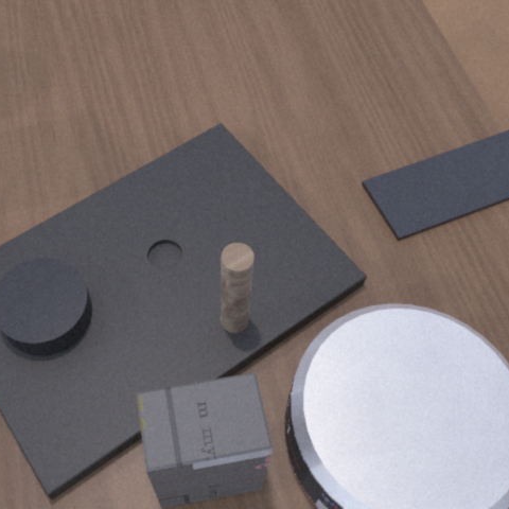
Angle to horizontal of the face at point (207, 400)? 0 degrees
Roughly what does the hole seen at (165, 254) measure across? 1.6 cm
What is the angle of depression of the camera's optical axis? 60 degrees
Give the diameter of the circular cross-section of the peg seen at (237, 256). 1.2 cm
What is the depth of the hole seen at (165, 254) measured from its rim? 0.3 cm
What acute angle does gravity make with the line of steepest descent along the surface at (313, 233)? 90 degrees
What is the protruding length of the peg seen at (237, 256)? 5.3 cm
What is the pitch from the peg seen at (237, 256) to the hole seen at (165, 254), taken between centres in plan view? 4.4 cm
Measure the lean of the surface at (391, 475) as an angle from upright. 90 degrees
